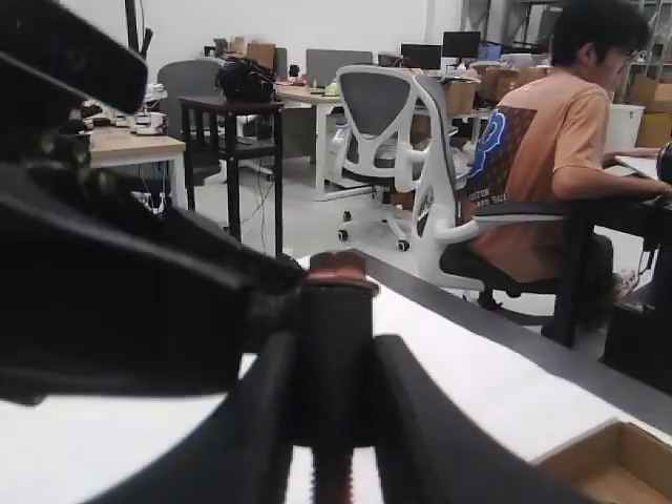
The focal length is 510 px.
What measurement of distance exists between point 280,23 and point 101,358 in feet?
16.405

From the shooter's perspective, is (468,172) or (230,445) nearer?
(230,445)

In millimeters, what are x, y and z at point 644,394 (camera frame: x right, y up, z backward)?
(327, -176, -554)

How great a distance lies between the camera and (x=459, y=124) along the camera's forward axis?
426.5cm

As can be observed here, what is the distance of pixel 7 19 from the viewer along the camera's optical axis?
0.159m

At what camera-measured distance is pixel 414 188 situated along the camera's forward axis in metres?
3.001

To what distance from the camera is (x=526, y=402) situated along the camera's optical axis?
532 millimetres

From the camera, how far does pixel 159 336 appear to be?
101 mm

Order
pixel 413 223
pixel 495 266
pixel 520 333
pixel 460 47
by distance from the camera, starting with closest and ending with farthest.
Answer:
pixel 520 333, pixel 495 266, pixel 413 223, pixel 460 47

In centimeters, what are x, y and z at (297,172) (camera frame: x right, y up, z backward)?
(-39.0, 55.0, -496.9)

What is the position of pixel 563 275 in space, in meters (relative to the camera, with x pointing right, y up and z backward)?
(0.641, -0.131, -1.469)

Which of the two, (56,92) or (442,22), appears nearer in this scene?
(56,92)

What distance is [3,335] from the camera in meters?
0.111

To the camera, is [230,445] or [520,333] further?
[520,333]

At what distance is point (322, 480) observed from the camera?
112 millimetres

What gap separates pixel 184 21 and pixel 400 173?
249.7 centimetres

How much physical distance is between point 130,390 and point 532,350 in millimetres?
608

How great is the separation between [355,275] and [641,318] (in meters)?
1.692

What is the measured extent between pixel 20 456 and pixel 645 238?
52.34 inches

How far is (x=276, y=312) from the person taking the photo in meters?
0.160

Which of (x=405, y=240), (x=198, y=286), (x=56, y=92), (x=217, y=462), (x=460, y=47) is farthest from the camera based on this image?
(x=460, y=47)

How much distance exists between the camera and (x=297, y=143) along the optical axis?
5090 millimetres

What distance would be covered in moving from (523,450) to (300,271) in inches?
15.75
